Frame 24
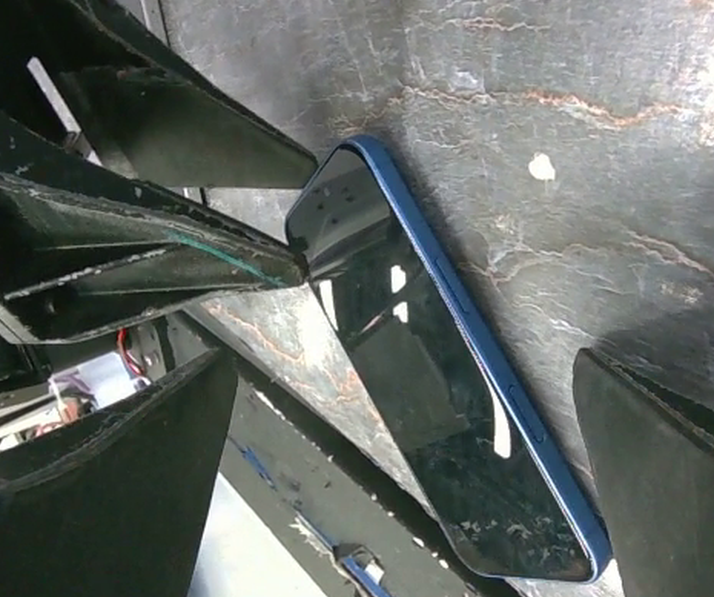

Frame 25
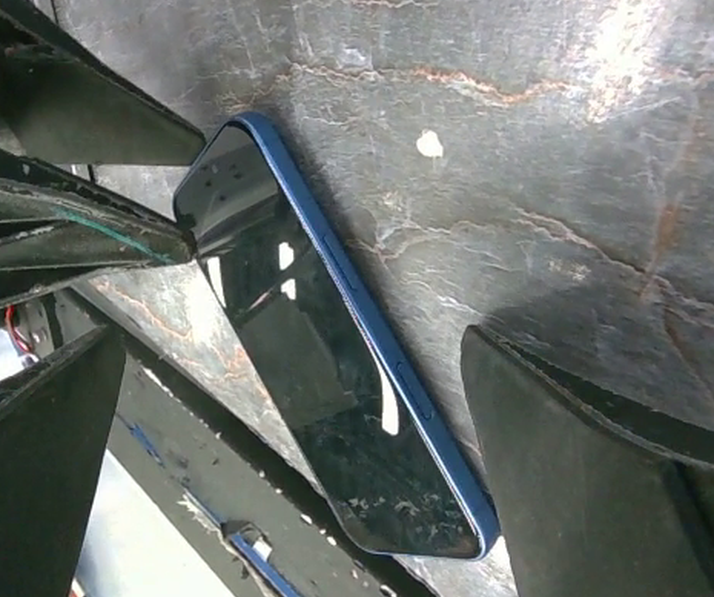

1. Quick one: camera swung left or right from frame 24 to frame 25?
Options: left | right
right
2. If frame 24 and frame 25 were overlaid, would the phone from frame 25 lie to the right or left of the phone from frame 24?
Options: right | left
left
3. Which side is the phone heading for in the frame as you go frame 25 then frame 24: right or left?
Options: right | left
right
